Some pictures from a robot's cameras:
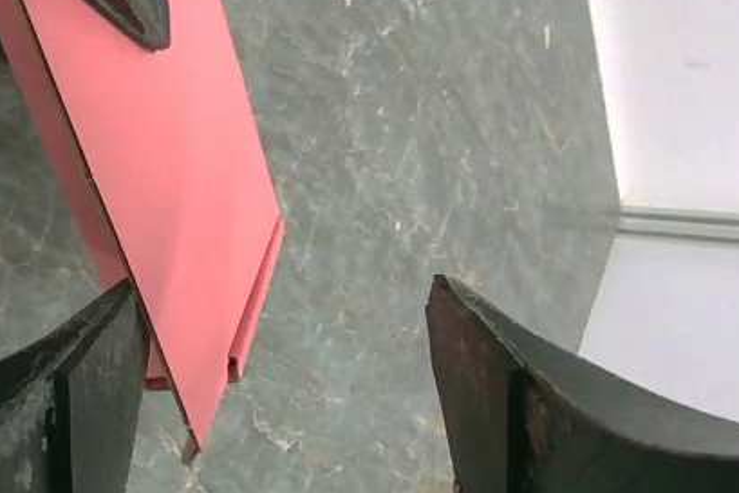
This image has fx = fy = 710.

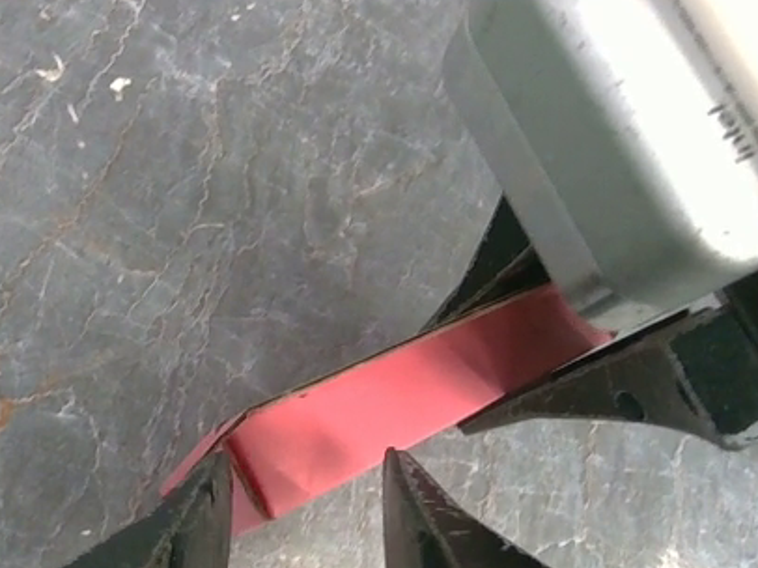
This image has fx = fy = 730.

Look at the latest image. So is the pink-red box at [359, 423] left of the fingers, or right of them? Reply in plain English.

Confirmed: right.

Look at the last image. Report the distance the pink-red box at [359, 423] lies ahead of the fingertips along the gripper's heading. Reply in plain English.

Estimated 0.026 m.

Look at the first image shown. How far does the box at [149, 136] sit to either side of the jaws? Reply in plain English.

Maybe 0.029 m left.

